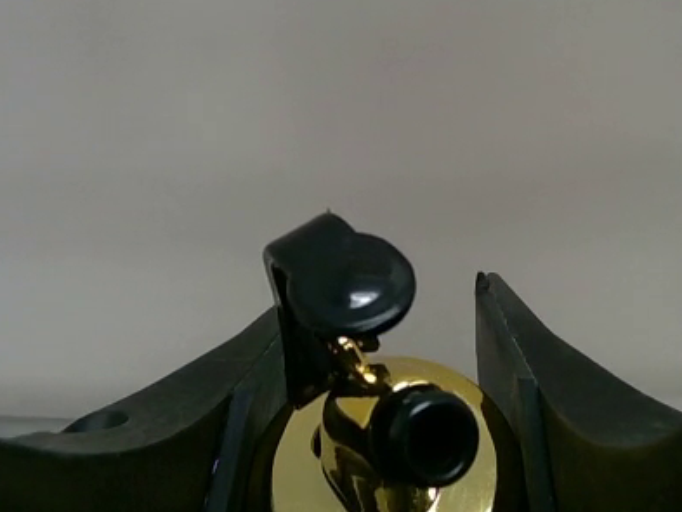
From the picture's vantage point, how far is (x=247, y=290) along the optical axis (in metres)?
0.425

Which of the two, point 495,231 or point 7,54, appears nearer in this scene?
point 7,54

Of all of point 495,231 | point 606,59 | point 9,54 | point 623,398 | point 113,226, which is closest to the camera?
point 623,398

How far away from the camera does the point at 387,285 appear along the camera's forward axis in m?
0.093

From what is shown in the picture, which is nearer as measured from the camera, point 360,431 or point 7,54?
point 360,431

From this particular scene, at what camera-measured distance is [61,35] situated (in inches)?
11.40

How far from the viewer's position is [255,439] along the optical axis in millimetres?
87

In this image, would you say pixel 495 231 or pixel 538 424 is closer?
pixel 538 424

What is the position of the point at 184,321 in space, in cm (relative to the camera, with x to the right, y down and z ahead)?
(-9.9, 4.2, 46.4)

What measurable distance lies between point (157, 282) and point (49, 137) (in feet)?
0.388

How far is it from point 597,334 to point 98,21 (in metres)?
0.329

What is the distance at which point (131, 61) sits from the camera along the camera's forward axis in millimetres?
295

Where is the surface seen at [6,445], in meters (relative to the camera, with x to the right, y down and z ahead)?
(-0.020, 0.011, 0.044)

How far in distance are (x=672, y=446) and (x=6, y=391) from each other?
61.7 cm

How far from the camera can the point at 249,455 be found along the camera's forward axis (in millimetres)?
83

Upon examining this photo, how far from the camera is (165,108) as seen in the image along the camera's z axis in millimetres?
314

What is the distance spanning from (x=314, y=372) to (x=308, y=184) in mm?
253

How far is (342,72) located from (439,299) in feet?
0.566

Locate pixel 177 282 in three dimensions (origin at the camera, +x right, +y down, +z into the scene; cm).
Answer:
(-9.6, 1.5, 42.7)

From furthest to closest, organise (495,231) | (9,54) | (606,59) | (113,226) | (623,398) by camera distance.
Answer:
(113,226)
(495,231)
(9,54)
(606,59)
(623,398)

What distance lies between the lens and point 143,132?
328 mm

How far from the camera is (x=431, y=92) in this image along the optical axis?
28.7 centimetres

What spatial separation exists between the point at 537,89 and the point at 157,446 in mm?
252
